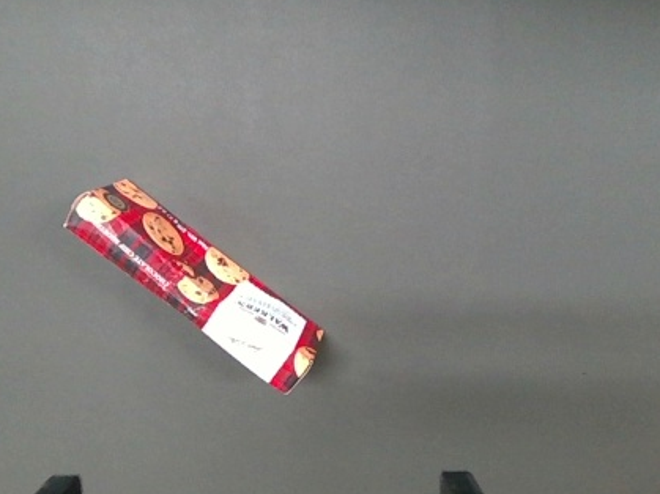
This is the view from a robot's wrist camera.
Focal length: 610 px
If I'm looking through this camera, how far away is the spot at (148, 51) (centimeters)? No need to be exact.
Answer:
Approx. 53cm.
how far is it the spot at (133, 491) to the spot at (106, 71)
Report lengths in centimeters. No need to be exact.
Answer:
Approx. 41cm.
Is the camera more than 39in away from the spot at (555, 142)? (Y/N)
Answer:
N.
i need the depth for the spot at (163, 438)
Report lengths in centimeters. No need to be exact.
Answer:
Approx. 59cm.
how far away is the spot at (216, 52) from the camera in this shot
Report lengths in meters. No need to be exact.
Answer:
Approx. 0.54m.
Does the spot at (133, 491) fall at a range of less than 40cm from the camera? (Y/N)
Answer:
N.
